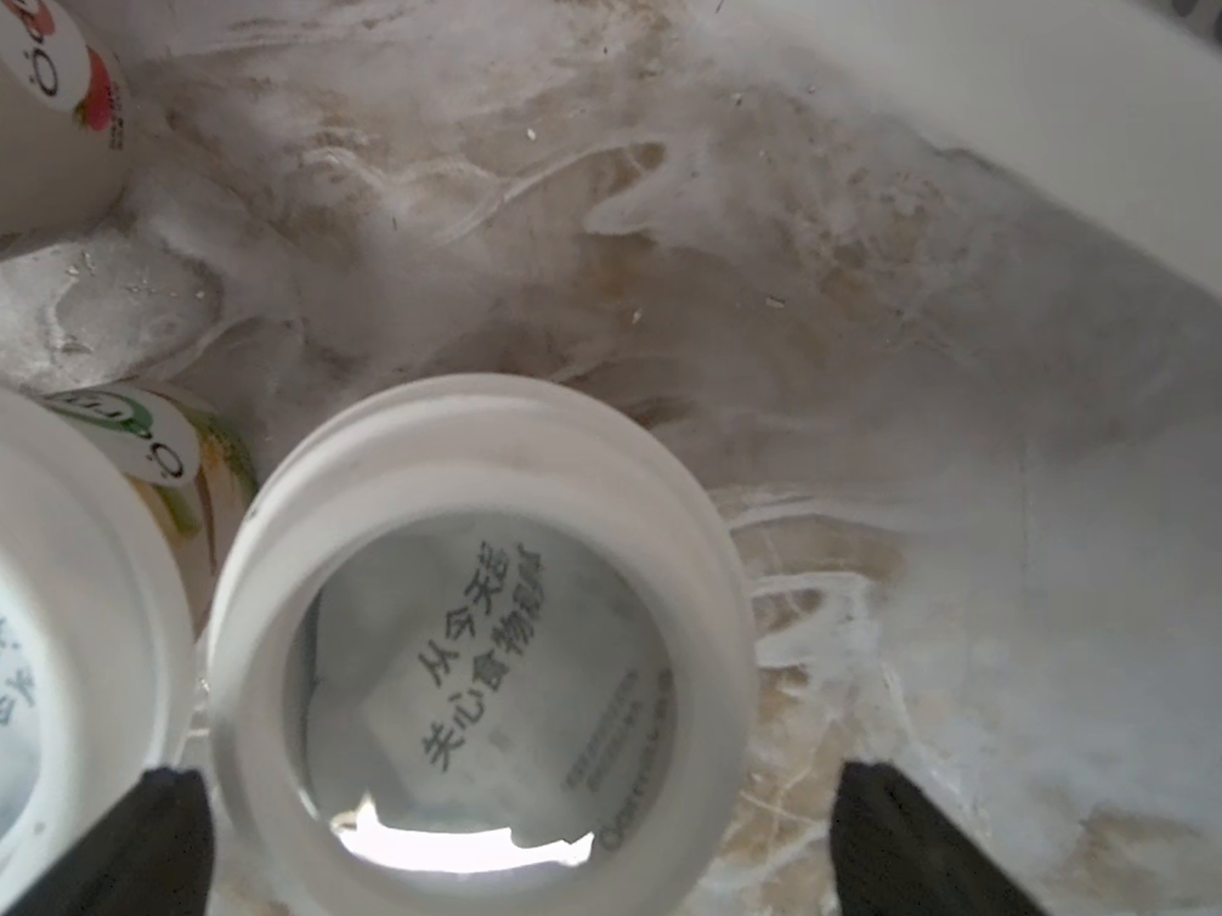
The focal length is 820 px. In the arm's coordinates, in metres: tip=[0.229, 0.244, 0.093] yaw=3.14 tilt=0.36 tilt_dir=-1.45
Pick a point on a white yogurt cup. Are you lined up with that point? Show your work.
White yogurt cup: at (474, 738)
Spot straight below the gripper: (534, 763)
Offset right in the image ≈ -0.008 m
Offset up in the image ≈ 0.003 m
Image right, in the arm's axes = (cos(yaw), sin(yaw)) = (cos(3.14), sin(3.14)) = (-1.000, 0.002)
Image up, in the arm's axes = (-sin(yaw), cos(yaw)) = (-0.002, -1.000)
Move = offset right · image right + offset up · image up = -0.008 · (-1.000, 0.002) + 0.003 · (-0.002, -1.000) = (0.008, -0.003) m
Goal = tip + move = (0.229, 0.244) + (0.008, -0.003) = (0.237, 0.241) m
Distance to move = √(0.008² + (-0.003)²) = 0.009 m
Lined up (within 0.02 m)? 0.009 < 0.02, so yes
